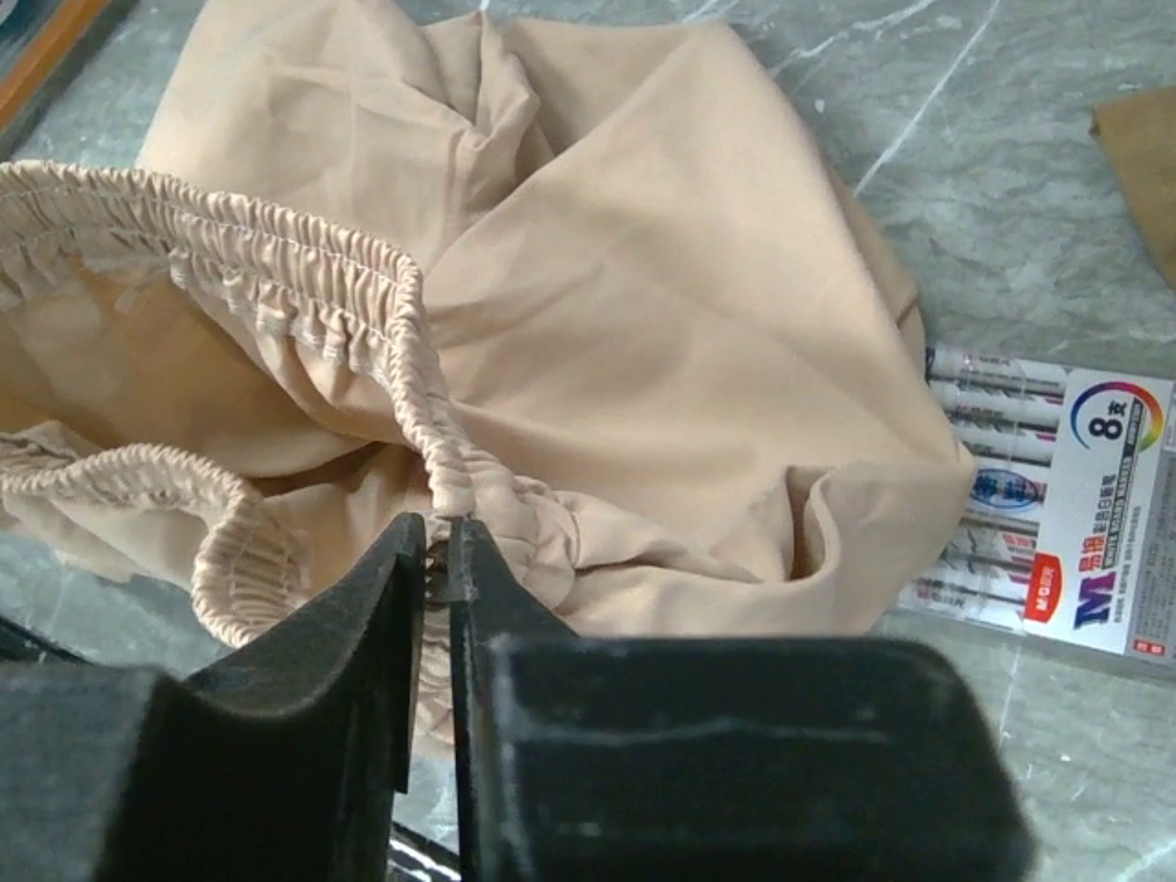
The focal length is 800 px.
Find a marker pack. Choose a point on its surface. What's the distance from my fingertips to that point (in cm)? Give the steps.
Where the fingertips would meet: pixel (439, 537), depth ≈ 14.9 cm
Marker pack: pixel (1086, 565), depth ≈ 26.5 cm
Forward = object depth − fingertip depth = 26.5 − 14.9 = 11.6 cm
Right of the fingertips ≈ 21.3 cm
Down from the fingertips ≈ 2.4 cm
Total distance = √(forward² + right² + down²) = √(11.6² + 21.3² + 2.4²) = 24.4 cm
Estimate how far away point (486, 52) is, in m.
0.338
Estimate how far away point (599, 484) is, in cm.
28.7
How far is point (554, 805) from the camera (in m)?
0.031
